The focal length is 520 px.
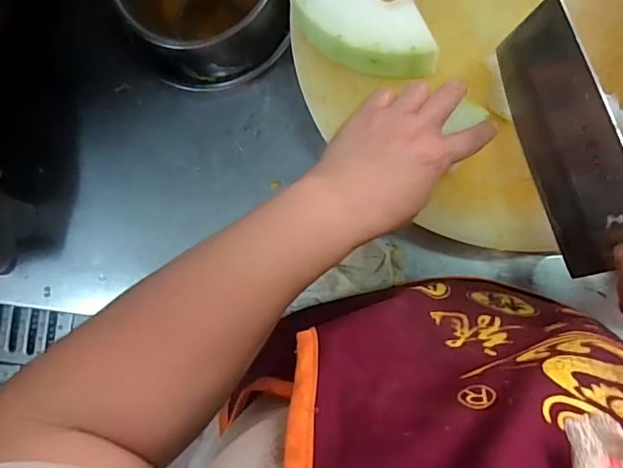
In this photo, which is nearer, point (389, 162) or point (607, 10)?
point (389, 162)

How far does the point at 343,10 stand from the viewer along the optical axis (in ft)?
1.281

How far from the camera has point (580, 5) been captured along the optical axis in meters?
0.390

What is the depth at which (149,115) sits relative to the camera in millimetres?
562

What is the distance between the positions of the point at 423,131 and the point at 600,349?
17.0 cm

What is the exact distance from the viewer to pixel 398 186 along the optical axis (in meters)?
0.329

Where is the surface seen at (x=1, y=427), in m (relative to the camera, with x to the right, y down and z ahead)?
(-0.135, 0.083, 0.253)

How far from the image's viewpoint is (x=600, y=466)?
0.547 ft

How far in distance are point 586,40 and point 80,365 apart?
1.366ft

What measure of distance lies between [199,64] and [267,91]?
0.079 m

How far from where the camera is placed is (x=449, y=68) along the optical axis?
0.413m

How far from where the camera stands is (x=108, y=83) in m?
0.564

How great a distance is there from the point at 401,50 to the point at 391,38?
0.040 feet

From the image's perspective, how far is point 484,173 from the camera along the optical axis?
1.326 feet

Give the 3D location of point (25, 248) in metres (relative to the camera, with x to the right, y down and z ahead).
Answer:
(-0.294, 0.013, 0.578)

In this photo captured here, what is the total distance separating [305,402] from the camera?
21.7cm

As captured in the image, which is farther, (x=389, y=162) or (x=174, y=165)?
(x=174, y=165)

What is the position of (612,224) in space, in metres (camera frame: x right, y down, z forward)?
(0.185, -0.006, 0.304)

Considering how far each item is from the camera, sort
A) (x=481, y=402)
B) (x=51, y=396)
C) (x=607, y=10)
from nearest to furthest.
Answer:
(x=481, y=402), (x=51, y=396), (x=607, y=10)

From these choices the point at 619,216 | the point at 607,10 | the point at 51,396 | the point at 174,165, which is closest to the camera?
the point at 51,396

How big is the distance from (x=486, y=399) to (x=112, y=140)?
1.607 feet

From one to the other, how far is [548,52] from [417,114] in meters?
0.094

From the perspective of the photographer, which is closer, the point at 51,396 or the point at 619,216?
the point at 51,396
